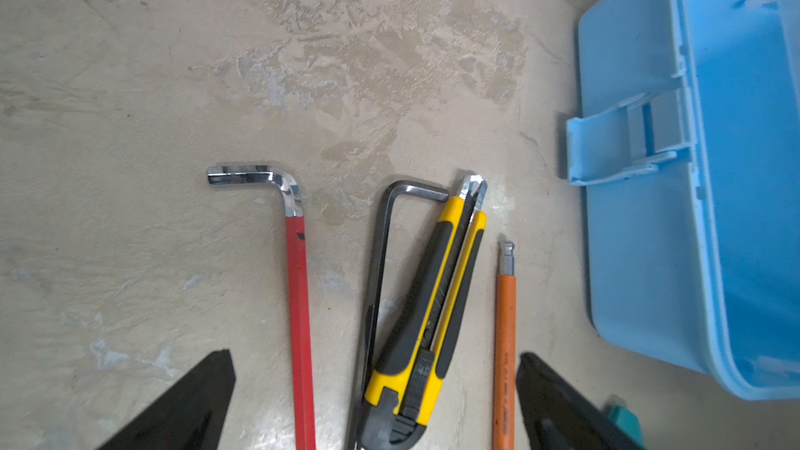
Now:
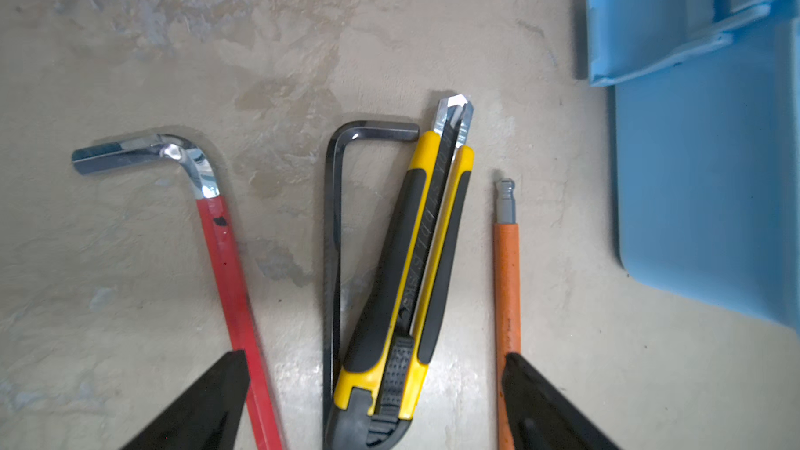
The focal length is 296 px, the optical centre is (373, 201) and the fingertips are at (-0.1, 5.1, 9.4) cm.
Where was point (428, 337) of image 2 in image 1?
[444, 355]
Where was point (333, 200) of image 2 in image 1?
[383, 234]
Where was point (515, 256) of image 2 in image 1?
[512, 301]
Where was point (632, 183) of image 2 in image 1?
[599, 259]
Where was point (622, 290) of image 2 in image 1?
[594, 347]
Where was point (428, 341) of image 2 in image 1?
[444, 359]
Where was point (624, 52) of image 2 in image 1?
[592, 165]
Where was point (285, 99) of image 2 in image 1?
[356, 156]
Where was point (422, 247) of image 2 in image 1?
[444, 282]
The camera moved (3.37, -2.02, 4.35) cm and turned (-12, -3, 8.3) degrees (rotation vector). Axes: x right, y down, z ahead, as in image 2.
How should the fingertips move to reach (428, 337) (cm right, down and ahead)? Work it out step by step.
Same point in image 1: (444, 355)
Lens distortion: small
Corrected for the turn = (444, 355) rotated by (12, 3, -8.3) degrees = (470, 273)
Disparity in y = 273 - 337 = -64 px
Pixels from centre = 273 - 201 = 72 px
Depth = (focal length × move down - pixels from centre × move ahead) / disparity = (296 × (-2.02) - 72 × 4.35) / (-64) = (-597.92 - 313.2) / (-64) = -911.12 / (-64) = 14.2 cm
Right of the camera ≈ 2.7 cm
Down from the camera ≈ 6.1 cm
Offset = (right, down, depth) - fingertips = (2.7, 6.1, 14.2) - (-0.1, 5.1, 9.4) = (2.8, 1.0, 4.8) cm
Between the fingers? no
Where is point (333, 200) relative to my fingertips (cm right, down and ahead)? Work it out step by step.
Same point in image 1: (383, 234)
Lens distortion: small
Corrected for the turn = (383, 234) rotated by (12, 3, -8.3) degrees = (399, 169)
Disparity in x = 399 - 333 = 66 px
Pixels from centre = 399 - 373 = 26 px
Depth = (focal length × move right - pixels from centre × move ahead) / disparity = (296 × 3.37 - 26 × 4.35) / 66 = (997.52 - 113.1) / 66 = 884.42 / 66 = 13.4 cm
Right of the camera = (x - centre x) × depth / focal length = (333 - 373) × 13.4 / 296 = -1.8 cm
Down from the camera = (y - centre y) × depth / focal length = (200 - 201) × 13.4 / 296 = 0.0 cm
Offset = (right, down, depth) - fingertips = (-1.8, 0.0, 13.4) - (-0.1, 5.1, 9.4) = (-1.7, -5.1, 4.0) cm
Between the fingers? no
